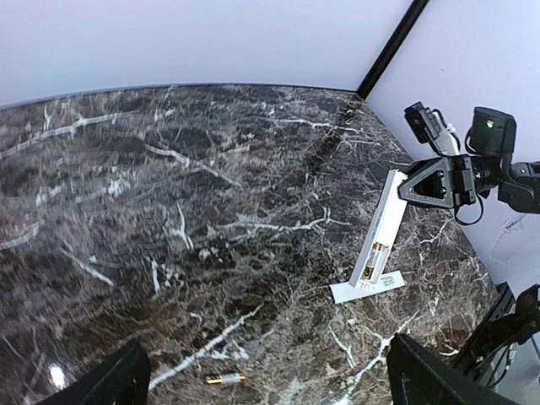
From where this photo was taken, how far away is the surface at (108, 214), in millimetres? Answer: About 350 mm
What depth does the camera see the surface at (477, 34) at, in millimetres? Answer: About 519 mm
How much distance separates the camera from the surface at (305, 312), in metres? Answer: About 0.362 m
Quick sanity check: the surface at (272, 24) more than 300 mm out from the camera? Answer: Yep
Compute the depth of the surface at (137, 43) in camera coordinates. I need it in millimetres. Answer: About 465 mm
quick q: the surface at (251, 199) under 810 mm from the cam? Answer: Yep
